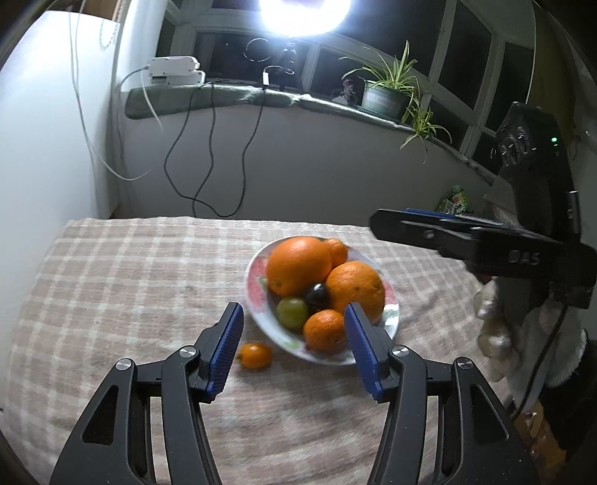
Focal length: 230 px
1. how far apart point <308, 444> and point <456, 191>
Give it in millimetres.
Approximately 1007 millimetres.
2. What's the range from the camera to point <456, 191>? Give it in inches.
30.4 inches or so.
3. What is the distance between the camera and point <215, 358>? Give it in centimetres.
The camera is 7.6 centimetres from point <215, 358>.
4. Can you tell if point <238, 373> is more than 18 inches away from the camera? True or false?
False.
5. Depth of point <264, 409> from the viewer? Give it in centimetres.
Somewhere near 16.0 centimetres.
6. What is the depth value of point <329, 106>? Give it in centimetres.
Somewhere near 50.9 centimetres.
